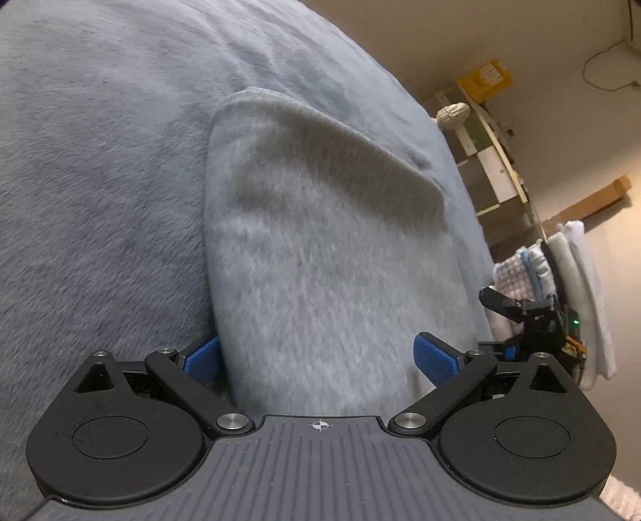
Q1. How long would a straight line from the spot at pixel (164, 113) to the spot at pixel (323, 401) be?
A. 19.0 cm B. 30.0 cm
A1. A

Q2. Give me the depth of the spot at pixel (99, 403).
A. 2.7 cm B. 5.5 cm
A2. B

Q3. Which is farther out, the spot at pixel (443, 310) or the spot at pixel (164, 113)?
A. the spot at pixel (443, 310) B. the spot at pixel (164, 113)
A3. A

Q4. Depth ordering question: the spot at pixel (323, 401) in front of the spot at pixel (226, 410) relative to the camera?
A. No B. Yes
A4. A

